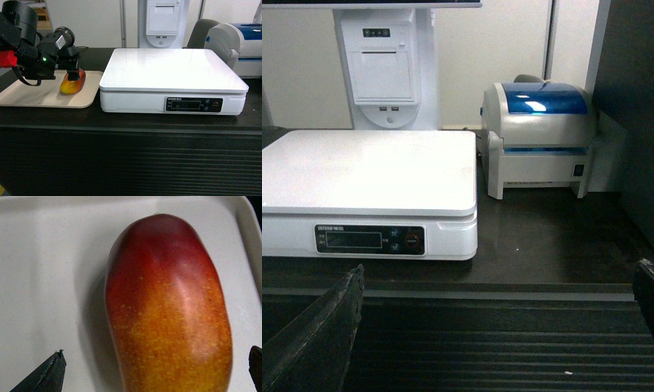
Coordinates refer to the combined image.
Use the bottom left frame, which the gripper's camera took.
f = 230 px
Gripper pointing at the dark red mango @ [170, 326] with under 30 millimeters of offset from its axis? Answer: Yes.
